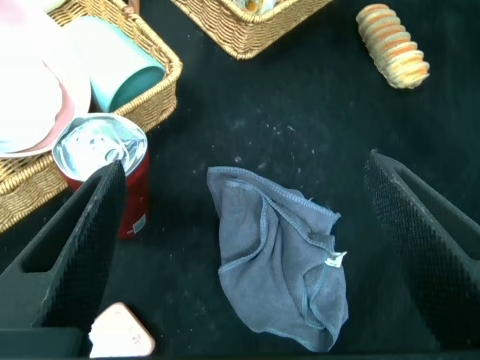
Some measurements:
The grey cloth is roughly 4.5 inches across.
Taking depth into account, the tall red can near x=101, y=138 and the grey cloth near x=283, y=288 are 8.3 inches apart.
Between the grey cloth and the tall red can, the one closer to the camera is the tall red can.
